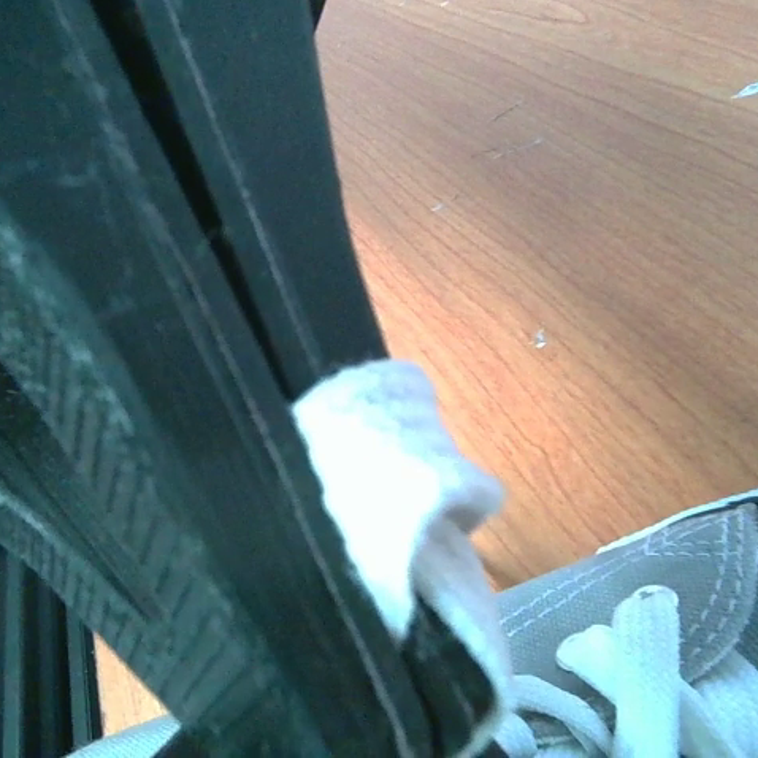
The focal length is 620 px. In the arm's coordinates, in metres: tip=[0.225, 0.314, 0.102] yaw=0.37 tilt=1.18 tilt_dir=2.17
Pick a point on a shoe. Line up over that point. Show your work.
Shoe: at (679, 643)
Spot straight below the gripper: (332, 596)
Error right in the picture: about 0.045 m
Error up in the picture: about -0.002 m
Picture right, in the arm's axes = (cos(yaw), sin(yaw)) = (cos(0.37), sin(0.37)) = (0.932, 0.362)
Picture up, in the arm's axes = (-sin(yaw), cos(yaw)) = (-0.362, 0.932)
Move = error right * picture right + error up * picture up = 0.045 * (0.932, 0.362) + (-0.002) * (-0.362, 0.932) = (0.043, 0.014) m
New position = tip + move = (0.225, 0.314) + (0.043, 0.014) = (0.268, 0.328) m
Distance to move = sqrt(0.043^2 + 0.014^2) = 0.045 m
Lined up already (within 0.02 m)? 0.045 >= 0.02, so no
